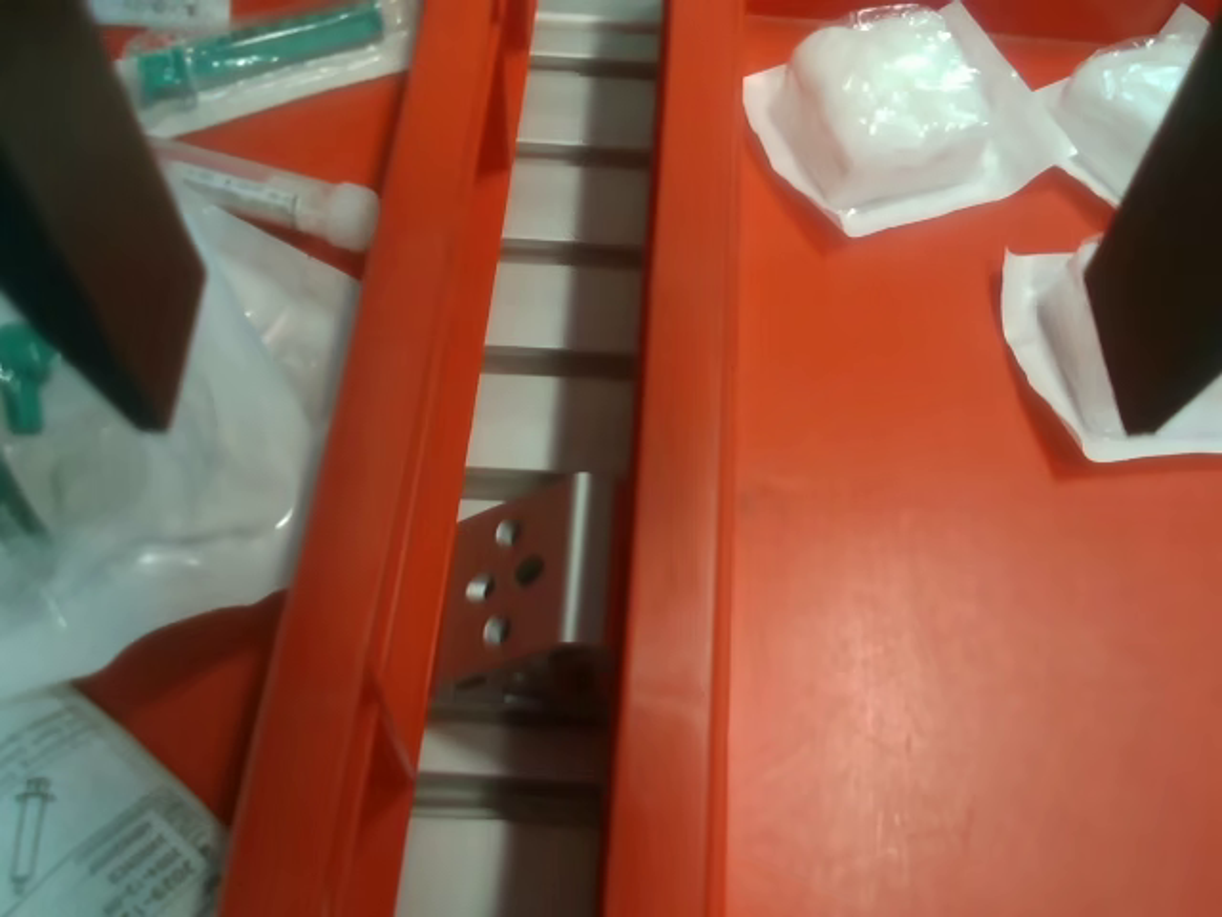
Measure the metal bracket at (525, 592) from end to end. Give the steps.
True span ≈ 4.6 cm
Endpoints: (521, 699), (529, 494)
Span in the image = √((529 - 521)² + (699 - 494)²) = 205 px
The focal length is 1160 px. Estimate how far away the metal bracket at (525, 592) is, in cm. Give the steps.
Distance from the camera = focal length × true span / span in the image = 1160 × 4.6 / 205 = 26.0 cm
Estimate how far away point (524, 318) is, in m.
0.326
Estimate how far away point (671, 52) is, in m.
0.274
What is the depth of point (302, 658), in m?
0.194
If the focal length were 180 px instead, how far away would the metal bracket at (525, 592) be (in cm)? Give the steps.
Distance from the camera = focal length × true span / span in the image = 180 × 4.6 / 205 = 4.0 cm
